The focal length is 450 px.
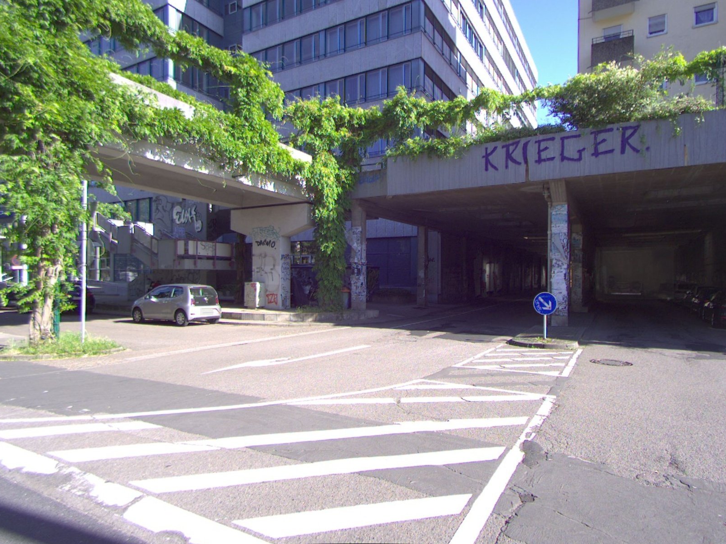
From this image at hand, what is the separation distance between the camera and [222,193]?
19345 millimetres

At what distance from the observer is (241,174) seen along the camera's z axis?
49.7ft

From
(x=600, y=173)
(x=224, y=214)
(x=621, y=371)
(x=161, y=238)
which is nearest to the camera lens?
(x=621, y=371)

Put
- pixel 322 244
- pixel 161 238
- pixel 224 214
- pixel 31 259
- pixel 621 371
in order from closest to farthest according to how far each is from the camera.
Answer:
pixel 621 371
pixel 31 259
pixel 322 244
pixel 161 238
pixel 224 214

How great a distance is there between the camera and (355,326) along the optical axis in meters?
16.4

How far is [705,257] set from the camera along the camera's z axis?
3116 centimetres

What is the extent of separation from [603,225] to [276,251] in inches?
936

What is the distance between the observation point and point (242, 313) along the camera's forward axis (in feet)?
57.6

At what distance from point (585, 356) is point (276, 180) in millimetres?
12050

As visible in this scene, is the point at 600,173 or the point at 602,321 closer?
the point at 600,173

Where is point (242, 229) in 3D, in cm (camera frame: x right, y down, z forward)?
(-539, -181, 2003)

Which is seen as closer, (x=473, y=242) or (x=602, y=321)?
(x=602, y=321)

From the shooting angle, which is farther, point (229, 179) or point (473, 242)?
point (473, 242)

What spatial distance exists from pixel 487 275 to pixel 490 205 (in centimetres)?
1937

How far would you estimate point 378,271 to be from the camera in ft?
101

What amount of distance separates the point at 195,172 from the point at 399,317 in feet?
35.7

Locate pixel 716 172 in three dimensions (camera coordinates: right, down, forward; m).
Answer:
(11.41, -3.08, 14.40)

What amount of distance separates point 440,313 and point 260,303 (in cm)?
899

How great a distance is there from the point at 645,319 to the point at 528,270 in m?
41.0

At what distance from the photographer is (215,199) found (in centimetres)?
1900

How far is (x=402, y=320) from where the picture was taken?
62.5ft

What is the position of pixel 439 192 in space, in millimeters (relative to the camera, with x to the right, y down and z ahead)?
(3076, -3047, 17917)

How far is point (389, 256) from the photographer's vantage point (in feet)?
99.8
